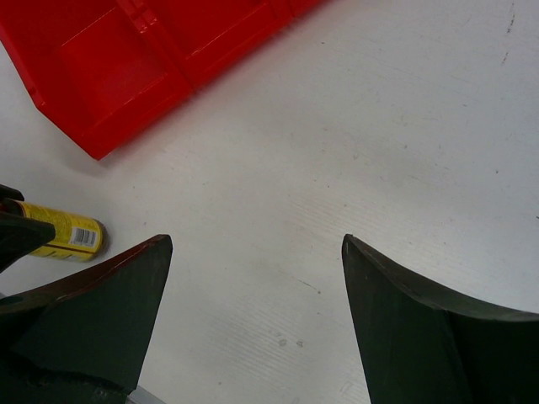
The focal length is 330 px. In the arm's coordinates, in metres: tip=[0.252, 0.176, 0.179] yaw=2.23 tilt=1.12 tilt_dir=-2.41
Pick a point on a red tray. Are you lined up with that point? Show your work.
Red tray: at (104, 66)
Where the gripper would land, going straight down: (289, 264)
Gap right in the picture ≈ -0.208 m
Gap up in the picture ≈ 0.221 m
Picture right, in the arm's axes = (cos(yaw), sin(yaw)) = (cos(2.23), sin(2.23)) = (-0.612, 0.790)
Picture up, in the arm's axes = (-sin(yaw), cos(yaw)) = (-0.790, -0.612)
Move = gap right · picture right + gap up · picture up = -0.208 · (-0.612, 0.790) + 0.221 · (-0.790, -0.612) = (-0.047, -0.300) m
Target = tip + move = (0.252, 0.176) + (-0.047, -0.300) = (0.205, -0.124) m
Length of the move = √((-0.047)² + (-0.300)²) = 0.304 m
Lined up (within 0.02 m)? 0.304 ≥ 0.02, so no
